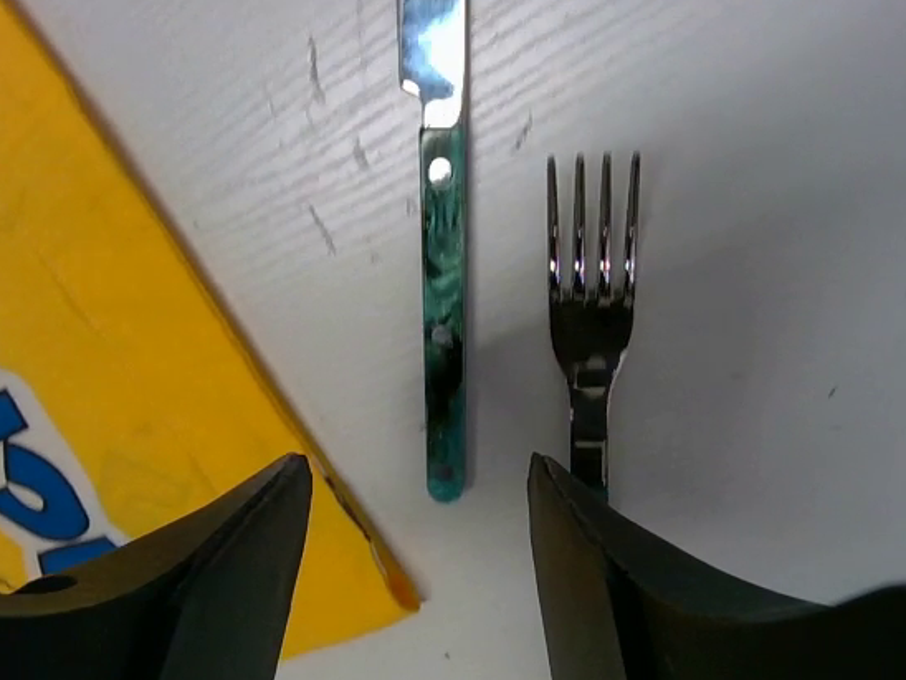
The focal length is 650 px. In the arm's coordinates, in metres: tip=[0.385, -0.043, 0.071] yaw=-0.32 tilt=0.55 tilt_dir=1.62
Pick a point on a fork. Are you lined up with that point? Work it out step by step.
Fork: at (591, 333)
Going straight down, the gripper lands at: (462, 389)
Offset right in the image ≈ 0.036 m
Offset up in the image ≈ 0.020 m
Image right, in the arm's axes = (cos(yaw), sin(yaw)) = (cos(-0.32), sin(-0.32)) = (0.949, -0.315)
Image up, in the arm's axes = (-sin(yaw), cos(yaw)) = (0.315, 0.949)
Move = offset right × image right + offset up × image up = 0.036 × (0.949, -0.315) + 0.020 × (0.315, 0.949) = (0.040, 0.008) m
New position = tip + move = (0.385, -0.043) + (0.040, 0.008) = (0.425, -0.035) m
Length of the move = √(0.040² + 0.008²) = 0.041 m
Lined up (within 0.02 m)? 0.041 ≥ 0.02, so no
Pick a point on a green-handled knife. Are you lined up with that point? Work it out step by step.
Green-handled knife: at (442, 323)
Going straight down, the gripper lands at: (462, 389)
Offset right in the image ≈ -0.007 m
Offset up in the image ≈ 0.021 m
Image right, in the arm's axes = (cos(yaw), sin(yaw)) = (cos(-0.32), sin(-0.32)) = (0.949, -0.315)
Image up, in the arm's axes = (-sin(yaw), cos(yaw)) = (0.315, 0.949)
Move = offset right × image right + offset up × image up = -0.007 × (0.949, -0.315) + 0.021 × (0.315, 0.949) = (0.000, 0.022) m
New position = tip + move = (0.385, -0.043) + (0.000, 0.022) = (0.385, -0.021) m
Length of the move = √(0.000² + 0.022²) = 0.022 m
Lined up (within 0.02 m)? 0.022 ≥ 0.02, so no
